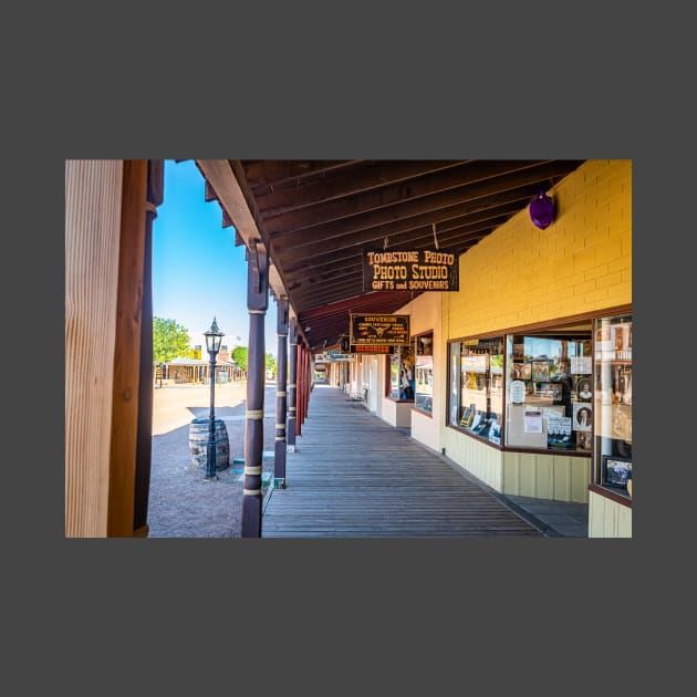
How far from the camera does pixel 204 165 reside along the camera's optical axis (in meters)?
2.45

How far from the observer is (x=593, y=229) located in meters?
3.84

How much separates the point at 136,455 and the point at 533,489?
5.47 meters

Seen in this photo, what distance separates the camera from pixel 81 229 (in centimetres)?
111

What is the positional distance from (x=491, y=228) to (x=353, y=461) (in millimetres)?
4453

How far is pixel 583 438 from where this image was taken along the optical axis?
5562 mm

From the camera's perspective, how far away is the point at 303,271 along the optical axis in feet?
19.9

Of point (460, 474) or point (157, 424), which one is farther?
point (157, 424)

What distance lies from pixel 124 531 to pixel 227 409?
19797 mm

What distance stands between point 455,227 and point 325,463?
14.6ft

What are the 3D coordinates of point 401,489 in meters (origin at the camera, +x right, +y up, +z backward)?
(0.71, -1.90, -5.91)

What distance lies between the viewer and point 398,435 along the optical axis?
1070cm

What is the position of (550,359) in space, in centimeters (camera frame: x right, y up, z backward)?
(264, -14, -574)

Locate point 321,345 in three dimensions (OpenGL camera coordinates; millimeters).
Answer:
(-1367, 140, -22125)

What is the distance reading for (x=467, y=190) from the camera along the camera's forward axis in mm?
4371

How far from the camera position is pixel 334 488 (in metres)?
6.01

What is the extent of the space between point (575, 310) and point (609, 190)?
1063 mm

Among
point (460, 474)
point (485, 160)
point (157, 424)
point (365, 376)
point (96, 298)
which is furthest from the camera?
point (365, 376)

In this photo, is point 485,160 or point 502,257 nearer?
point 485,160

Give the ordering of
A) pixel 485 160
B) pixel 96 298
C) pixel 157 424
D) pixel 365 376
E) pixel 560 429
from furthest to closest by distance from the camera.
pixel 365 376 → pixel 157 424 → pixel 560 429 → pixel 485 160 → pixel 96 298

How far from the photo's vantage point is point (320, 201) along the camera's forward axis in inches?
143

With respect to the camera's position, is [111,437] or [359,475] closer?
[111,437]

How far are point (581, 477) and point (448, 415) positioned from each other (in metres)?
2.65
